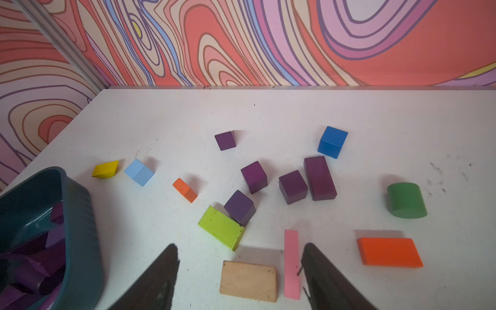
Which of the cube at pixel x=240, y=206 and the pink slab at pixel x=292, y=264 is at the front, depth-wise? pink slab
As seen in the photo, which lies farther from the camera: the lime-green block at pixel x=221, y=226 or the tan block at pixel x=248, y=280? lime-green block
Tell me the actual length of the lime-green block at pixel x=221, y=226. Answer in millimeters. 62
